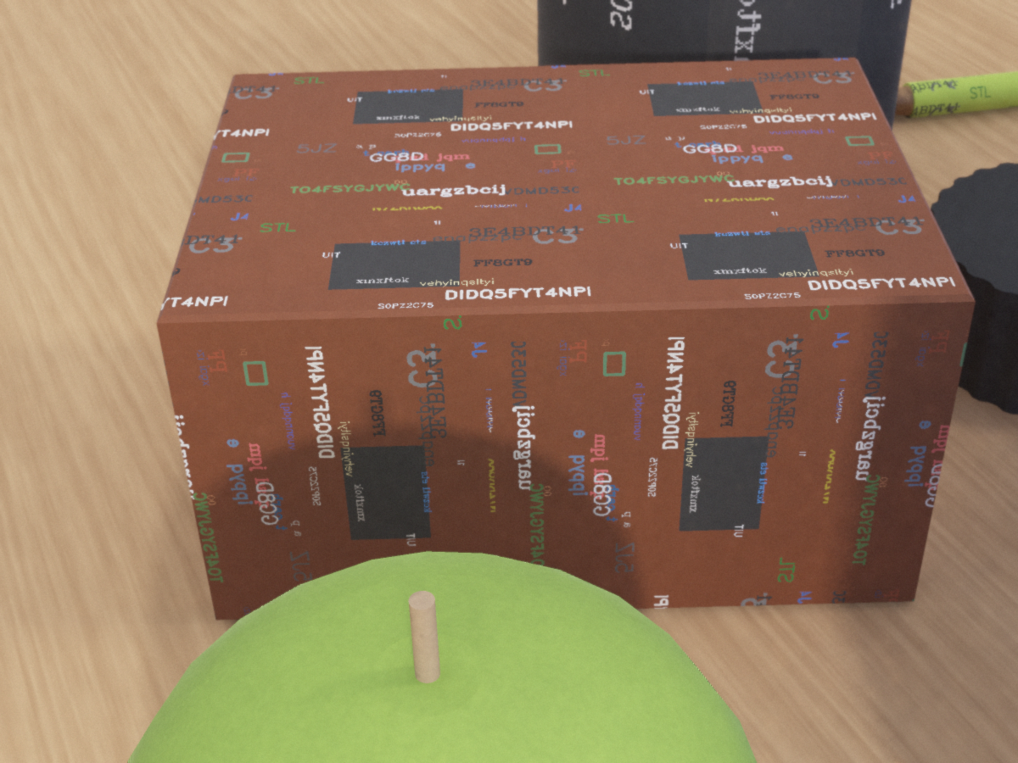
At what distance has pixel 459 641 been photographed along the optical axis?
0.486ft

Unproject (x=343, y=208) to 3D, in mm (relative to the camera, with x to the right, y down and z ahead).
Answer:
(-26, -27, 233)

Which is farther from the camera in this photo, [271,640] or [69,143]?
[69,143]

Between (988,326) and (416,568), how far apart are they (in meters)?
0.160

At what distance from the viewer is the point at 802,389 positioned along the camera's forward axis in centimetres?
21.9

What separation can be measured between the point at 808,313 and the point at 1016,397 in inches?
3.67

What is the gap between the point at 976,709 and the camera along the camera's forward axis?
0.750 feet

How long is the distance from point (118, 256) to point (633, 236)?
0.526 feet

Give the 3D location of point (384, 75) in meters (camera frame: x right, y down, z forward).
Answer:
(-0.023, -0.057, 0.272)

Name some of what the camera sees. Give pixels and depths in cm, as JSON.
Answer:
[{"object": "box", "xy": [566, 331], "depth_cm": 21.2}]

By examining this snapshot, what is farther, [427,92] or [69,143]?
[69,143]

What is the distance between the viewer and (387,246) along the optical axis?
0.735 ft

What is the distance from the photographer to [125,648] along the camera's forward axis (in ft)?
0.796

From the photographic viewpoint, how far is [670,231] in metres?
0.226

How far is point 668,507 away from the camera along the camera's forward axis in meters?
0.233

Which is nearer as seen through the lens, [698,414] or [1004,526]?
[698,414]

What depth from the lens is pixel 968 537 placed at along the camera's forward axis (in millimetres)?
260

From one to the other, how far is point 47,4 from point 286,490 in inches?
11.49
